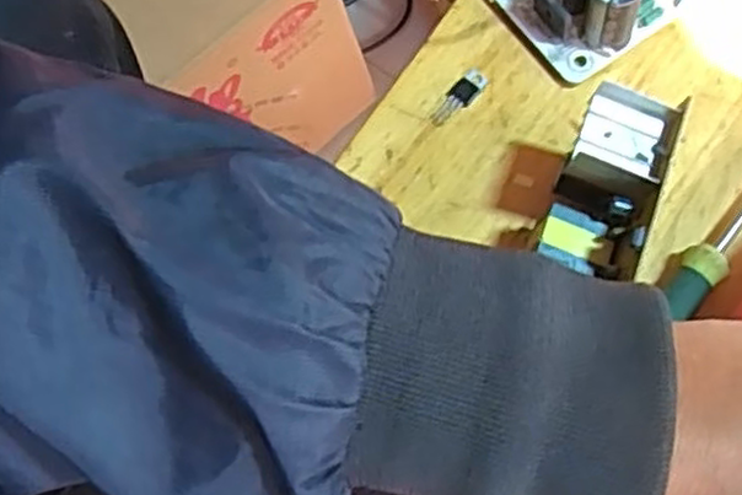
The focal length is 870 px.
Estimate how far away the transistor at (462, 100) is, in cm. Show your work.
Edges: (432, 123), (482, 73)
Actual size ≈ 3.1 cm
Size in the image = √((482 - 432)² + (123 - 73)²) = 71 px
Depth = focal length × actual size / size in the image = 870 × 3.1 / 71 = 38.0 cm
